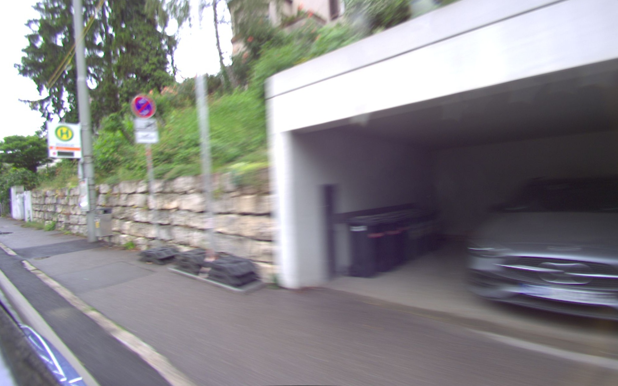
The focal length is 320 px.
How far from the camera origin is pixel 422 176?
25.1 feet

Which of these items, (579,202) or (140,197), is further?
(140,197)

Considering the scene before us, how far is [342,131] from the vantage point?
17.0 ft

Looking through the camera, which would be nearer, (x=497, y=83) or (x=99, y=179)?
(x=497, y=83)

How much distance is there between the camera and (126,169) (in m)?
10.2

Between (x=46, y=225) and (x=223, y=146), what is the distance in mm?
12669

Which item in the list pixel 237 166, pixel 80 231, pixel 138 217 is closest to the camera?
pixel 237 166

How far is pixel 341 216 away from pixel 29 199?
18.7 meters

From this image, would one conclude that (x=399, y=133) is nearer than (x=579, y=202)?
No

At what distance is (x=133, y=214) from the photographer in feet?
26.4

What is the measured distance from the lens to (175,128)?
8.70 m

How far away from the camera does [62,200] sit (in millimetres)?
12778

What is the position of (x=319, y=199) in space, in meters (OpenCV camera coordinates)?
(0.23, 0.12, 4.67)

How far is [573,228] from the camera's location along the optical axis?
3.01 metres

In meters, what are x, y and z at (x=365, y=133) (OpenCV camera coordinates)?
(1.09, -1.01, 5.75)

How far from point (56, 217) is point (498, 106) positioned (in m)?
15.7

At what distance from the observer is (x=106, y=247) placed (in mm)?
7977

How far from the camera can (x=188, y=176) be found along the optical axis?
6321mm

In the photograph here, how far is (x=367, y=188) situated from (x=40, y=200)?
16900 millimetres

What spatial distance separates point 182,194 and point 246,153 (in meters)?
1.53

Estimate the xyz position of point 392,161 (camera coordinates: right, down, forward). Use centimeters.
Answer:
(179, -59, 651)

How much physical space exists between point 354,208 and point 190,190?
324cm

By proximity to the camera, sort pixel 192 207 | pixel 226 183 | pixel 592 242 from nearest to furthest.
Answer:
pixel 592 242, pixel 226 183, pixel 192 207
